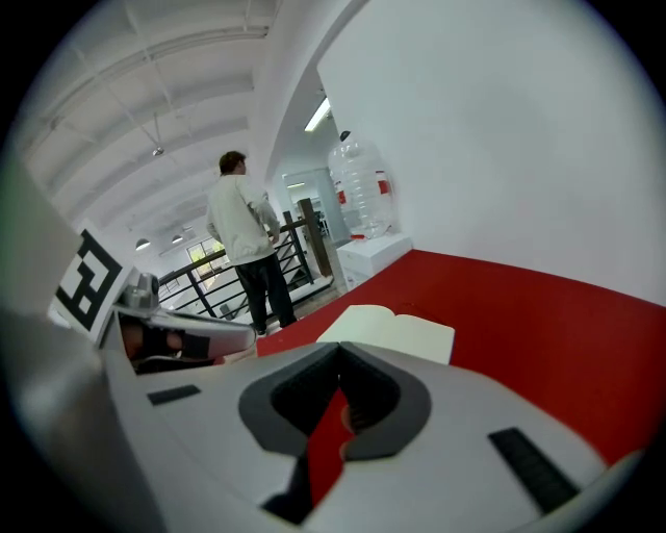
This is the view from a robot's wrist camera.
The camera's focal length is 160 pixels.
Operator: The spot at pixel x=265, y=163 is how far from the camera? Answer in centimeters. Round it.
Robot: 250 centimeters or so.
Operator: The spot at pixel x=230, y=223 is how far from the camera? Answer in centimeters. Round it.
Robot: 107 centimeters or so.
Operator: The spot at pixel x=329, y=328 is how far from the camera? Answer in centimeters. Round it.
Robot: 42 centimeters or so.
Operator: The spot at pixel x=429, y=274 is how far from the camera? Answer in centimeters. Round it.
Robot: 51 centimeters or so.
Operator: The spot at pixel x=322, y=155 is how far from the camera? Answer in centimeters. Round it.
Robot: 420 centimeters or so.
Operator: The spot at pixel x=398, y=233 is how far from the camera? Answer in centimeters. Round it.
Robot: 77 centimeters or so.
